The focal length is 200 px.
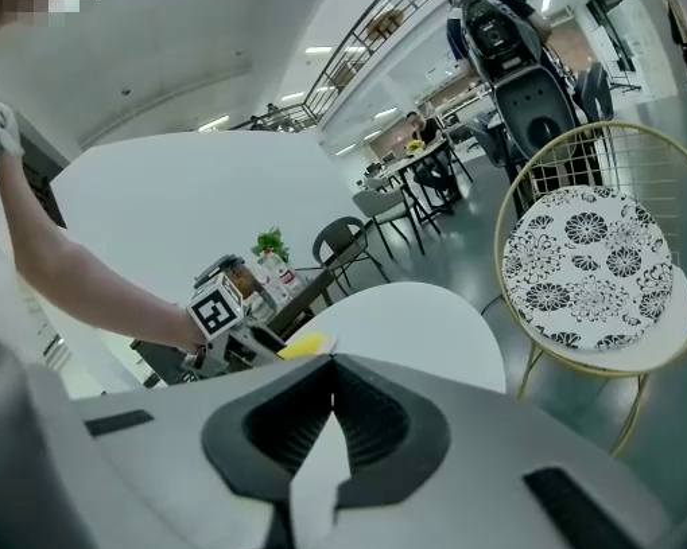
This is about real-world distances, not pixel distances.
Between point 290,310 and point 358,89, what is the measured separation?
4790 mm

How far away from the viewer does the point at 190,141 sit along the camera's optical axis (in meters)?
2.091

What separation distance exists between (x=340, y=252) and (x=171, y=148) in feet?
9.057

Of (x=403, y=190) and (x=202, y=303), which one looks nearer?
(x=202, y=303)

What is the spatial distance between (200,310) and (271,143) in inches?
132.97

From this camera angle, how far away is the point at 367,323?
0.411m

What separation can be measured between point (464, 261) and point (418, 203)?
698 mm

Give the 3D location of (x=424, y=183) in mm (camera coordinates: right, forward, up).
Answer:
(1099, 2464, 1200)

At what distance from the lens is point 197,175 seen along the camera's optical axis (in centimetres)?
215.7

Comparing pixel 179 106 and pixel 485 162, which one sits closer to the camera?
pixel 485 162

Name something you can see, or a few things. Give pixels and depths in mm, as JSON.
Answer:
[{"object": "corn cob", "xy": [302, 345], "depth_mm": 398}]

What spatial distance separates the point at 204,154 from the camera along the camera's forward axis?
2.195 meters

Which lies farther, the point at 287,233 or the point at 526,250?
the point at 287,233

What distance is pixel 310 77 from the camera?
13.268 feet

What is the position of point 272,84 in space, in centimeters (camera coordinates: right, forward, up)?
(-190.3, 401.0, 516.0)

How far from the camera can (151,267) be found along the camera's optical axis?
1.910 meters

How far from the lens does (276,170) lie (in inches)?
107.74

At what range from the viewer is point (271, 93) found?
4274 millimetres
